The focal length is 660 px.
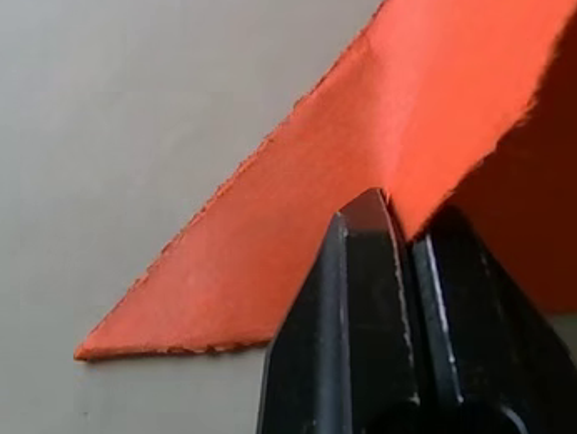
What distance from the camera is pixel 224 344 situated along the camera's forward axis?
104 mm

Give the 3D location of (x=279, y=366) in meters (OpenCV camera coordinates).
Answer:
(-0.001, 0.014, 0.065)

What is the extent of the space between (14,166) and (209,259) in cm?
4.6

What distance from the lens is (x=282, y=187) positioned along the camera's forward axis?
0.108 metres

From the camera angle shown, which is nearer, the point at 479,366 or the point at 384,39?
the point at 479,366

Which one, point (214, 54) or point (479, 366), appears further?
point (214, 54)

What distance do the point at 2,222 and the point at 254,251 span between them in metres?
0.049

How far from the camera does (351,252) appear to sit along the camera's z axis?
0.072m

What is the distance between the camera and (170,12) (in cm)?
13.2

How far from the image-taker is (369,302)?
67 mm

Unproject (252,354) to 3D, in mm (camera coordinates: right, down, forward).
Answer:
(-5, 21, 104)

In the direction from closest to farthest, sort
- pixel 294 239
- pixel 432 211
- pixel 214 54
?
pixel 432 211 → pixel 294 239 → pixel 214 54

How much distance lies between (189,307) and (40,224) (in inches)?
1.33

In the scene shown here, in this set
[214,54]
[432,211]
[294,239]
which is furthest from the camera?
[214,54]

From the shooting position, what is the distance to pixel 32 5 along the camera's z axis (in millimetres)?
141

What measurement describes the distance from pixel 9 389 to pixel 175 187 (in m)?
0.042

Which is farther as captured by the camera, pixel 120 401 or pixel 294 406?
pixel 120 401

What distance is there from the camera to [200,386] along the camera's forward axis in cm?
10.4

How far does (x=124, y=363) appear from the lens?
0.108m

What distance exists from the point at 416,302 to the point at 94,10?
0.330 ft

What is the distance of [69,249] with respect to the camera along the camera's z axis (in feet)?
0.386

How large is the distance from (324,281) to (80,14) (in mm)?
94

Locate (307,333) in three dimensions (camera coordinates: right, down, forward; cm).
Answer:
(0.2, 1.2, 6.7)
